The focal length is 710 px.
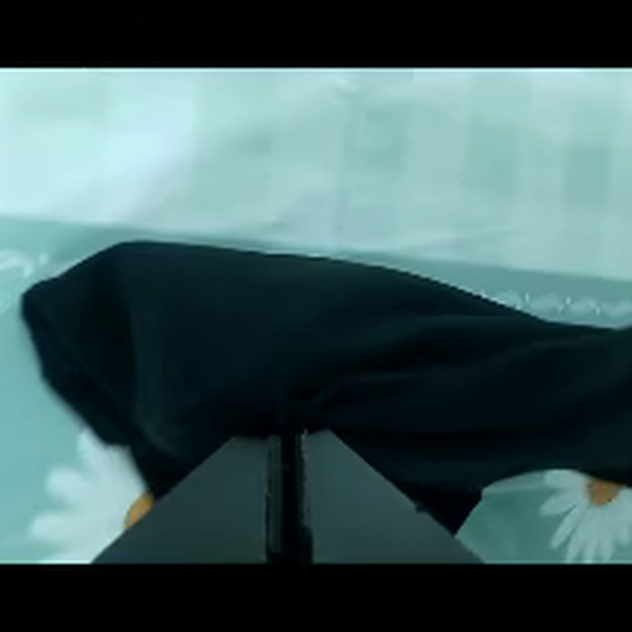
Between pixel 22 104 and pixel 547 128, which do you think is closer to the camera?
pixel 22 104

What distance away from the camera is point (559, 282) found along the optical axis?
443mm

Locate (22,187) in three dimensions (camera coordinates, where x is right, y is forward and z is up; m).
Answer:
(-0.121, 0.291, 0.053)

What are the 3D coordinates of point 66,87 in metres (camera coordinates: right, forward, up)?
(-0.105, 0.297, 0.096)

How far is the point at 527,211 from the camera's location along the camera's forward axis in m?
0.424

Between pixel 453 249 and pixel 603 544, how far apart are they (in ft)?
0.821

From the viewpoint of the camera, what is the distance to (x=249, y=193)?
34.0cm

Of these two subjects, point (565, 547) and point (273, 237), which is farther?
point (565, 547)

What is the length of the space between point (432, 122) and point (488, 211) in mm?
62

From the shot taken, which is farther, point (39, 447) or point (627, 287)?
point (627, 287)

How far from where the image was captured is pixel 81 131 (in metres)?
0.301

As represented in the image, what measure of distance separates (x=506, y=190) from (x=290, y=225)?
0.141 m

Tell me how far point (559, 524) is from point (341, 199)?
26.8 cm

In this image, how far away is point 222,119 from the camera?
0.331m

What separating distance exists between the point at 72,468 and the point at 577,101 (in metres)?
0.353

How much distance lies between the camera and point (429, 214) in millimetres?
391

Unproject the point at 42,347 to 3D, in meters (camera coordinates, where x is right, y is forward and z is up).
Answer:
(-0.114, 0.293, -0.013)

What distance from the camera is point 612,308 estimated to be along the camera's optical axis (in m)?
0.468

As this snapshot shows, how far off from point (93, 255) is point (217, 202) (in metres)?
0.064

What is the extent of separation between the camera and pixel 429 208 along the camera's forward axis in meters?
0.391

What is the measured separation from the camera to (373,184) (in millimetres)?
372
